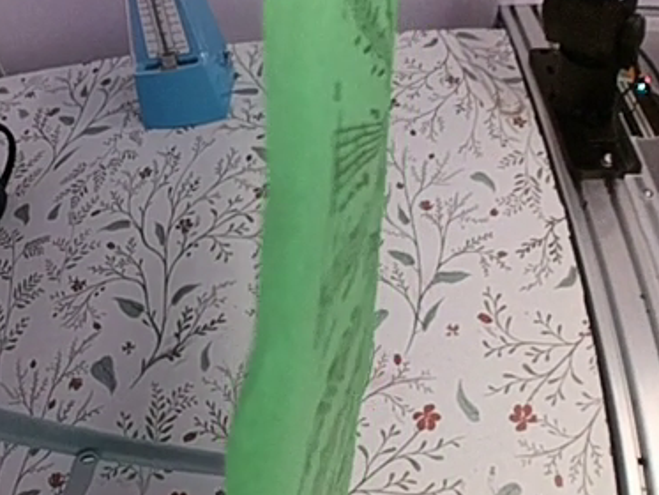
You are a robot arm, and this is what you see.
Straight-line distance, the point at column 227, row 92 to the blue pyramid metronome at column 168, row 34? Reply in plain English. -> Roughly 9.3 cm.
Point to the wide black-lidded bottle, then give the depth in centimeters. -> I can't answer that: there isn't a wide black-lidded bottle in the photo.
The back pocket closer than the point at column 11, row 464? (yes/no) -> I can't find the back pocket in this picture.
